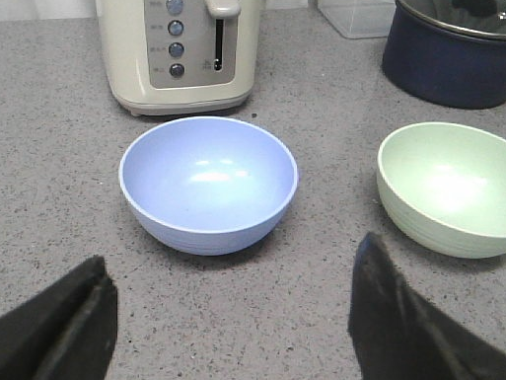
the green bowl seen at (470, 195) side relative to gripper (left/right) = right
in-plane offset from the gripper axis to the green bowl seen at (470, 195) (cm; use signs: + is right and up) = (20.2, -8.4)
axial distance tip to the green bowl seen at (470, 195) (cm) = 29.8
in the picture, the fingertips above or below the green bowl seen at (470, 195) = below
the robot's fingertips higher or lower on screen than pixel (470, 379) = higher
